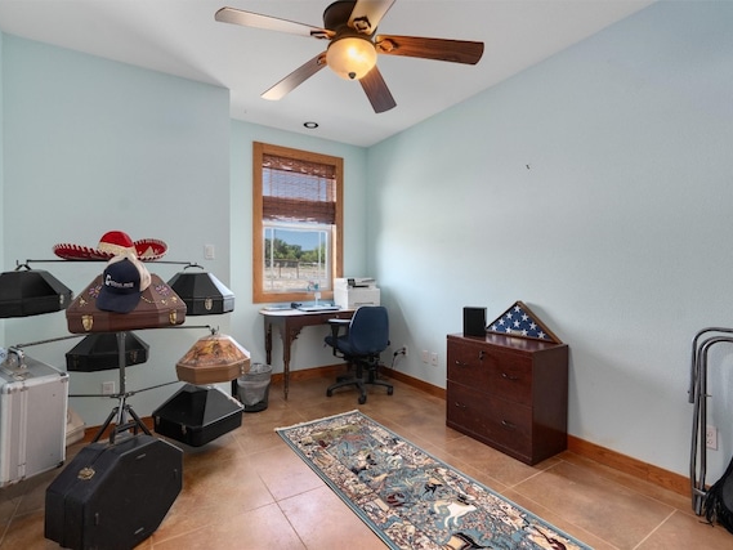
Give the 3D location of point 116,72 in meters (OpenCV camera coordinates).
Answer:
(-1.87, -1.51, 2.73)

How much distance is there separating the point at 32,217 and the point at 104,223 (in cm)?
40

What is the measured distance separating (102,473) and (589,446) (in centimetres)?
277

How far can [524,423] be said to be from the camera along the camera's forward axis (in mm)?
2392

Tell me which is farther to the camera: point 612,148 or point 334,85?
point 334,85

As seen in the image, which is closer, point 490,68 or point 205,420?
point 205,420

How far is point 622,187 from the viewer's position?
2301 millimetres

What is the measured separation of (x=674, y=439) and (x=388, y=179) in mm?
3349

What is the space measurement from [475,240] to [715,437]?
1.95 metres

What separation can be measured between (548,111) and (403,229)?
1.80 m

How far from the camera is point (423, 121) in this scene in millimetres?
3791

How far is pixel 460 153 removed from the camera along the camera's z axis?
338 cm

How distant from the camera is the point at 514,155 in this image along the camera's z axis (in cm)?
293

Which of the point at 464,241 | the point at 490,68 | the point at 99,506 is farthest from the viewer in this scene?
the point at 464,241

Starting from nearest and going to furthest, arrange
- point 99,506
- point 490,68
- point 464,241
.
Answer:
point 99,506 → point 490,68 → point 464,241

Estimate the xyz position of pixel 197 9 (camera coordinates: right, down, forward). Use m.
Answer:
(-0.99, -1.56, 2.16)

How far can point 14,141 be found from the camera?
7.95 feet

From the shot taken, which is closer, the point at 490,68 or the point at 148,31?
the point at 148,31

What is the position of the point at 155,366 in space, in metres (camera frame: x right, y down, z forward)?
(-1.66, 0.72, 2.88)

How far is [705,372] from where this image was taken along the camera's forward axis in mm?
1871

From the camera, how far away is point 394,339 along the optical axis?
4231mm

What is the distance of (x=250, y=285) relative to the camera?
390cm

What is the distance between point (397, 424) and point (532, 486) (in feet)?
3.60
